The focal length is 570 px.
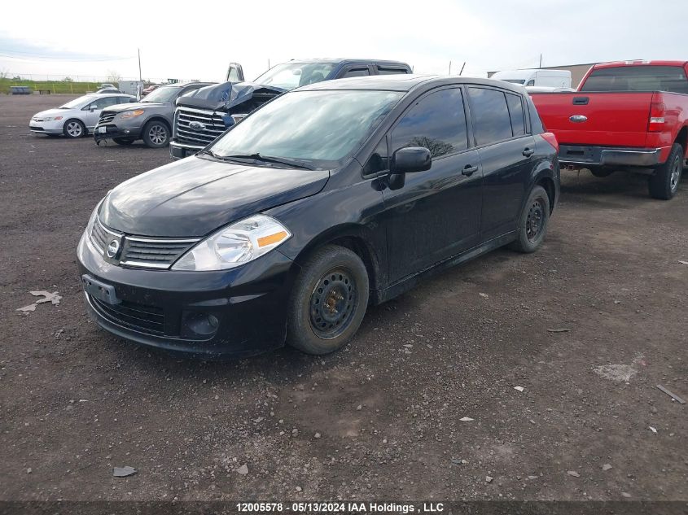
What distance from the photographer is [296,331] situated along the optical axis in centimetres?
353

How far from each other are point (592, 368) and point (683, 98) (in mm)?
6535

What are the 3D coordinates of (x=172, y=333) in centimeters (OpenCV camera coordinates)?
(-100, 44, 331)

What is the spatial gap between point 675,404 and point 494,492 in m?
1.42

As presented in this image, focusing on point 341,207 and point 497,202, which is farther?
point 497,202

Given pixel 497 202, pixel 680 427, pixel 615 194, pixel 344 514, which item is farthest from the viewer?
pixel 615 194

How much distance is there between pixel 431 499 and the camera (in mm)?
2539

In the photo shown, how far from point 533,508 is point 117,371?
2.54 m

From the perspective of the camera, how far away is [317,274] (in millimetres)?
3537

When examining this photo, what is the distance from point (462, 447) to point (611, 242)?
457cm

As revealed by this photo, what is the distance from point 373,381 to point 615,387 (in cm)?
146

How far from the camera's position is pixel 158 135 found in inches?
611

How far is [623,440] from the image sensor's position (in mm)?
2947

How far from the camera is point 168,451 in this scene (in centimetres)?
286

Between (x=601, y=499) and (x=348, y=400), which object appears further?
(x=348, y=400)

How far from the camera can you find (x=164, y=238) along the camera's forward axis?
3.33 meters

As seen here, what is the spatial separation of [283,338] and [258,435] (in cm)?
67

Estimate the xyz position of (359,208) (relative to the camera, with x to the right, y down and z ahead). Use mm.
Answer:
(102, -323, 3760)

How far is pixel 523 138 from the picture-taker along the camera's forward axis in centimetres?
559

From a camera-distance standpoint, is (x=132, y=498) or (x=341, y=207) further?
(x=341, y=207)

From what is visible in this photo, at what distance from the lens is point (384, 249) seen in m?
4.00

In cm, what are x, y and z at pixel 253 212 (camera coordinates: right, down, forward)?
(-54, -27, 341)

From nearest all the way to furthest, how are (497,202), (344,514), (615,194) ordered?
(344,514)
(497,202)
(615,194)
